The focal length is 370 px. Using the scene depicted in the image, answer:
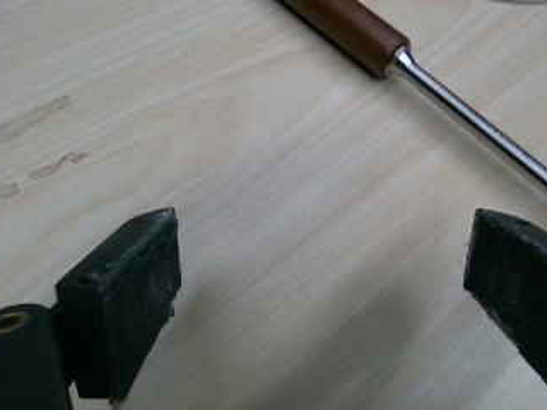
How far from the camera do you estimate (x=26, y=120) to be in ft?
0.472

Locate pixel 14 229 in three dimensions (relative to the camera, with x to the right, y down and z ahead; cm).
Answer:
(-8.5, 0.8, 12.6)

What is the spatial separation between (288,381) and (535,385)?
75 millimetres

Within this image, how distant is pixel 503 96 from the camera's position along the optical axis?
155 mm

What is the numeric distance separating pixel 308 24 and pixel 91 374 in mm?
161

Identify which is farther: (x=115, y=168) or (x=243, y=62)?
(x=243, y=62)

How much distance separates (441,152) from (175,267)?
0.109 m

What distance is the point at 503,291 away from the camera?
0.080 meters

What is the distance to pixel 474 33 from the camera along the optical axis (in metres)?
0.171

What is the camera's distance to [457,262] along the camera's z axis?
0.405 ft

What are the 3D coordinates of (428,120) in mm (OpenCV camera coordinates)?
(63, -35, 148)

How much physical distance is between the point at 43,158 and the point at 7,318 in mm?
91

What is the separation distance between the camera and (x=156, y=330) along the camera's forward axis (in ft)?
0.271

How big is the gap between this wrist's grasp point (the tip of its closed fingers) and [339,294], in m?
0.023

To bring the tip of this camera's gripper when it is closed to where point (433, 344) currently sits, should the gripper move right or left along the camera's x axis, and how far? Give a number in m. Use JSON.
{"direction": "right", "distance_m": 0.035}

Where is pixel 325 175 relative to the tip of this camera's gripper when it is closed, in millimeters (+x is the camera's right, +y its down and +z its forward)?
(4, -19, 24)

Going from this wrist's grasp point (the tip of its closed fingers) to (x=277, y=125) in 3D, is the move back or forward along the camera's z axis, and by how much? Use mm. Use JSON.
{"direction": "forward", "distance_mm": 32}

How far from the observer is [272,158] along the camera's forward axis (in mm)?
139

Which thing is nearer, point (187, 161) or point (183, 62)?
point (187, 161)

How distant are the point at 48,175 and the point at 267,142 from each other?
7.9 centimetres

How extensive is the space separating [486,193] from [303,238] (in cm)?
7.1

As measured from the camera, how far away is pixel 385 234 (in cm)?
12.7

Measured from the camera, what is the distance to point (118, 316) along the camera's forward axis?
0.067 meters

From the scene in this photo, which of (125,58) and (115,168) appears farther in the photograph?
(125,58)

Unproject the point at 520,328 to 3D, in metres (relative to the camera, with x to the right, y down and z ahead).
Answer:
(0.052, 0.026, 0.075)
